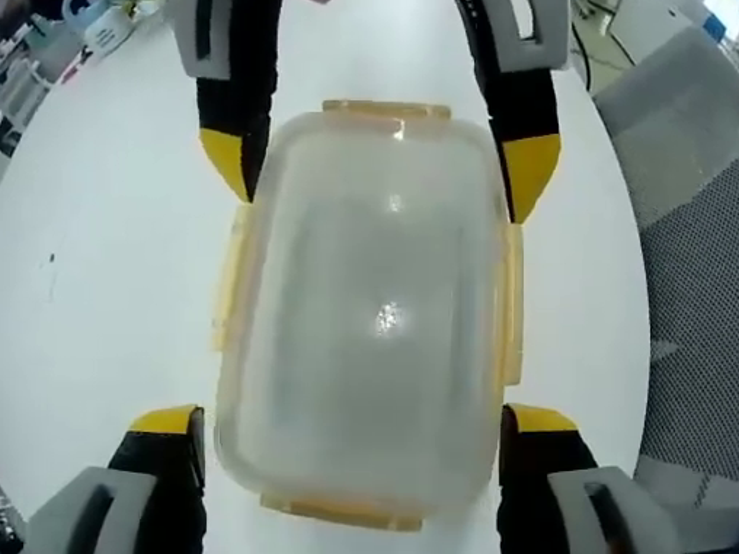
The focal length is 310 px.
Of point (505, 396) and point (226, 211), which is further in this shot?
point (226, 211)

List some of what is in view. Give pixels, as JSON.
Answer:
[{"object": "grey mesh-backed office chair", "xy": [720, 279]}]

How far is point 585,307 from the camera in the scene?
0.561 feet

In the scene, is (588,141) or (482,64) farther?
(588,141)

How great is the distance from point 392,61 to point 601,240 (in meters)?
0.24

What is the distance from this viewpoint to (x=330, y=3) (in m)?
0.28

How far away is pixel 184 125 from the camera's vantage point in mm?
238

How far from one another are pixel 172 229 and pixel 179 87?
7.88 inches

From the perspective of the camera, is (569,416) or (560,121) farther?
(560,121)

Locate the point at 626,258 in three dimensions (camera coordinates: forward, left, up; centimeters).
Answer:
(17.6, -19.9, 1.2)

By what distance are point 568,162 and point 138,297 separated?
362mm

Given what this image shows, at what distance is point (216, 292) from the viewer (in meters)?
0.19

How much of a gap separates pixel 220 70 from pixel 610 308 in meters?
0.26

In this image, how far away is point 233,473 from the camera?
158 mm

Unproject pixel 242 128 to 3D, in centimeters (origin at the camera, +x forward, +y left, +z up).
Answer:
(9.9, 4.8, 5.5)

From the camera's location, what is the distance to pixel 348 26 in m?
0.26

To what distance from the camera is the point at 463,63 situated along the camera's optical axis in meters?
0.23

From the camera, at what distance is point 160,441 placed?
0.205ft
